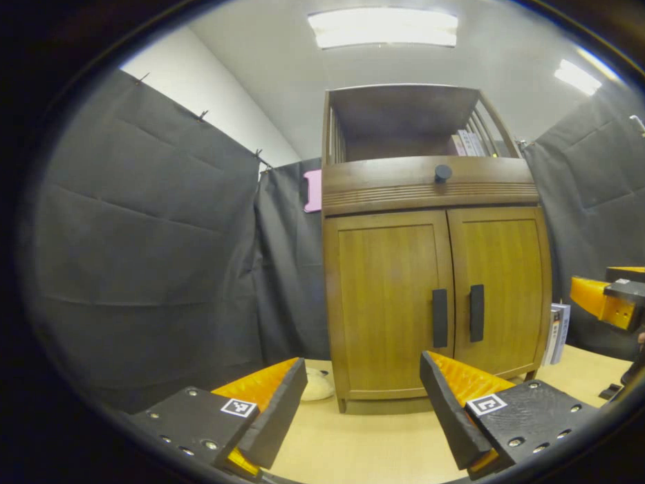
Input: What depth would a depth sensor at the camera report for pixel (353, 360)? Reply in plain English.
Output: It's about 0.279 m away.
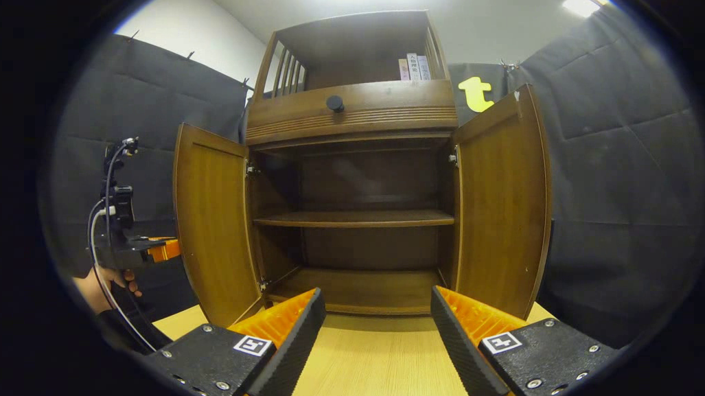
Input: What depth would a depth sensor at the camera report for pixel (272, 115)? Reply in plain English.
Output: It's about 0.525 m away.
